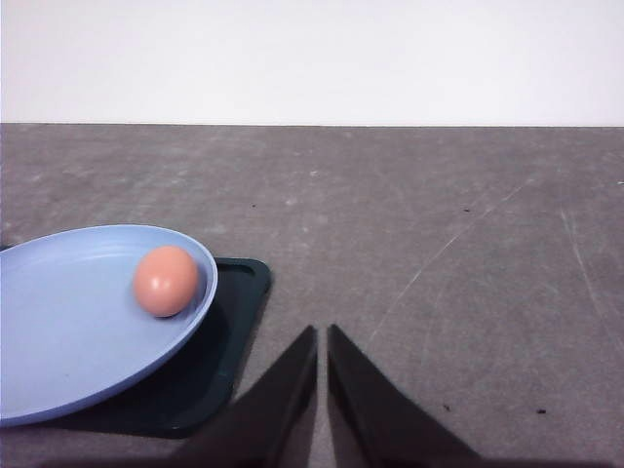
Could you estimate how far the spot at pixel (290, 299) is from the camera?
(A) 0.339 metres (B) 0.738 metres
A
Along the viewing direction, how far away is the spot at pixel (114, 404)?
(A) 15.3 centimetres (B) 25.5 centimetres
B
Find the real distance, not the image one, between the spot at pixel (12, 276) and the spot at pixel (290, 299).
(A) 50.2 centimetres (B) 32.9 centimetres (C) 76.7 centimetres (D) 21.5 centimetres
D
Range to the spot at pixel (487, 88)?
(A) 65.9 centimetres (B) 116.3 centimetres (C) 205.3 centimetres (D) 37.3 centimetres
A
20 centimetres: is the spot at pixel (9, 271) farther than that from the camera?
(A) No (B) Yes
B
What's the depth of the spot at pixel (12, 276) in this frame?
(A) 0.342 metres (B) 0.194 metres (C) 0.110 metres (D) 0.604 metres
A
